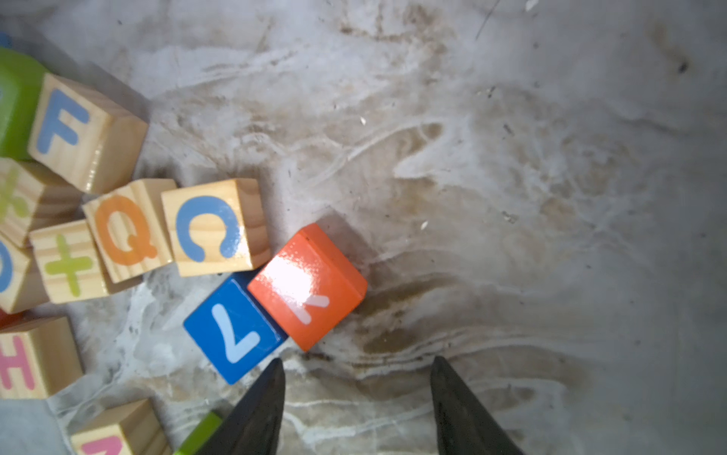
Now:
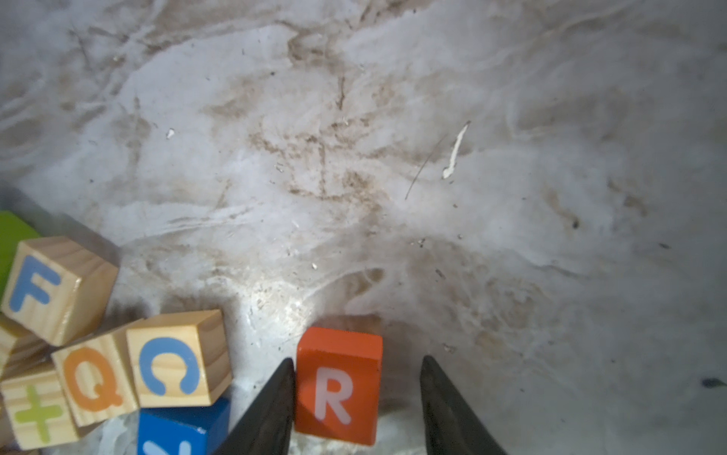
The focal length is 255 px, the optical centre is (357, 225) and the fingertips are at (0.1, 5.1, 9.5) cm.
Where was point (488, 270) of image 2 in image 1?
[566, 126]
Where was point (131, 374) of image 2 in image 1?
[168, 236]
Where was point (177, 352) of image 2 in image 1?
[215, 212]
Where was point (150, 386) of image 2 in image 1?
[188, 252]
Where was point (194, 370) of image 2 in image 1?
[234, 230]
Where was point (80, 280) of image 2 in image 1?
[110, 119]
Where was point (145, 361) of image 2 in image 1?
[182, 225]
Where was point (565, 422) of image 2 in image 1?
[634, 304]
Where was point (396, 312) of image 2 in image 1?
[452, 175]
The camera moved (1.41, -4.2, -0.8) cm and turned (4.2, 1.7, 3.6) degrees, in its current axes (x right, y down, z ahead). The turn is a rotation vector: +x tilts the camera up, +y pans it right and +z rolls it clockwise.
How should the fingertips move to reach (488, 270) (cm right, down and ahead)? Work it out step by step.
Match in image 1: (566, 126)
Lens distortion: small
Without the rotation = (566, 126) rotated by (-4.2, -1.7, -3.6) degrees = (543, 137)
Disparity in y = 137 − 270 = -133 px
Pixels from centre = 137 − 225 = -88 px
Depth = (focal length × move down − pixels from centre × move ahead) ÷ disparity = (255 × (-4.2) − (-88) × (-0.8)) ÷ (-133) = (-1071 − 70.4) ÷ (-133) = -1141.4 ÷ (-133) = 8.6 cm
Right of the camera = (x − centre x) × depth ÷ focal length = (488 − 357) × 8.6 ÷ 255 = 4.4 cm
Down from the camera = (y − centre y) × depth ÷ focal length = (270 − 225) × 8.6 ÷ 255 = 1.5 cm
From the fingertips = (right, down, depth) − fingertips = (4.4, 1.5, 8.6) − (0.1, 5.1, 9.5) = (4.3, -3.6, -0.9) cm
If I closed now, would that point be between the fingertips? no
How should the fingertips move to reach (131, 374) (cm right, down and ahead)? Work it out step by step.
Match in image 1: (168, 236)
Lens distortion: small, but non-square pixels can throw off triangulation
Depth by eye ≈ 9.8 cm
Right of the camera ≈ -8.7 cm
Down from the camera ≈ 5.3 cm
From the fingertips = (right, down, depth) − fingertips = (-8.7, 5.3, 9.8) − (0.1, 5.1, 9.5) = (-8.8, 0.2, 0.3) cm
If I closed now, would that point be between the fingertips? no
